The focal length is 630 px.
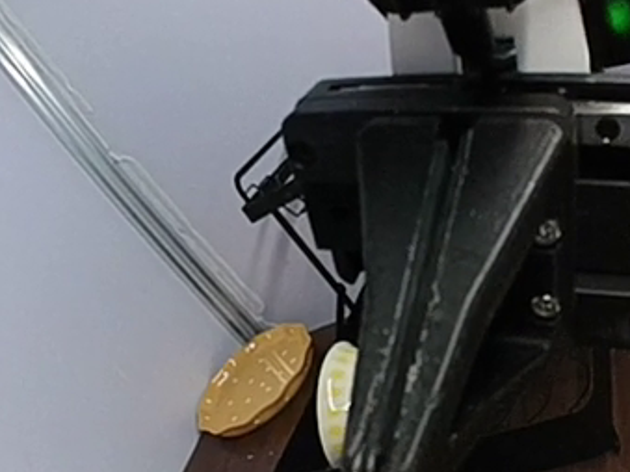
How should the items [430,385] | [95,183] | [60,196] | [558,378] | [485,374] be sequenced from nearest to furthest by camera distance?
[430,385]
[485,374]
[558,378]
[60,196]
[95,183]

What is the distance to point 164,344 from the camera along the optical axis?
0.854m

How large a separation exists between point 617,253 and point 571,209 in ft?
0.086

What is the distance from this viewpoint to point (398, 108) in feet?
0.452

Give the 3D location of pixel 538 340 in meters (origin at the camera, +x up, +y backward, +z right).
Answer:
(-0.024, -0.137, 0.052)

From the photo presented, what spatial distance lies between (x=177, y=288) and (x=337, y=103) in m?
0.800

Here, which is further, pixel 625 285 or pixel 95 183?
pixel 95 183

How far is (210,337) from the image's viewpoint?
0.927 meters

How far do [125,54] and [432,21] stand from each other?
2.361 ft

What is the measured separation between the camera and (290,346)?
0.832 m

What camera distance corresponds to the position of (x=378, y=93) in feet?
0.490

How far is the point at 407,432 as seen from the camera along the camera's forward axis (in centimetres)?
9.7

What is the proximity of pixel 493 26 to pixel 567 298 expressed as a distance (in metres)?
0.066

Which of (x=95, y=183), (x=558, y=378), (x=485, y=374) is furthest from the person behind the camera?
(x=95, y=183)

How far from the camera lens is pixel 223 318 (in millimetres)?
960

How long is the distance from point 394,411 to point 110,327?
0.756 m

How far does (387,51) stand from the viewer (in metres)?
0.685

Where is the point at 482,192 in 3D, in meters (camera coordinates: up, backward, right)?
(0.008, -0.116, 0.032)

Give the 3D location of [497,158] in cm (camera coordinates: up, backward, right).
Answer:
(1.5, -11.8, 3.6)

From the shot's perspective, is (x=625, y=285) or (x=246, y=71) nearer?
(x=625, y=285)

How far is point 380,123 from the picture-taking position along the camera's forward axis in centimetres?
13.7

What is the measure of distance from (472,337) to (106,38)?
0.786 m

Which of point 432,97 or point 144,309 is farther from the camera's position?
point 144,309
